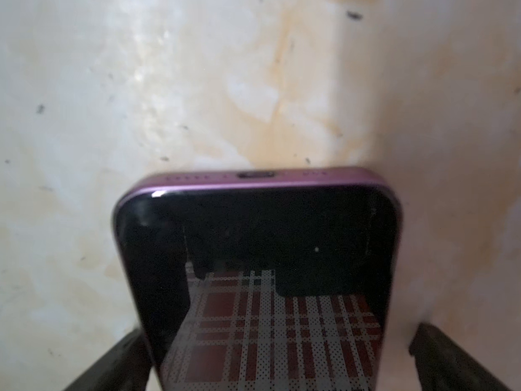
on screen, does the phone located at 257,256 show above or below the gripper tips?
Above
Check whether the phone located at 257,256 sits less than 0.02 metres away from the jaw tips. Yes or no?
No
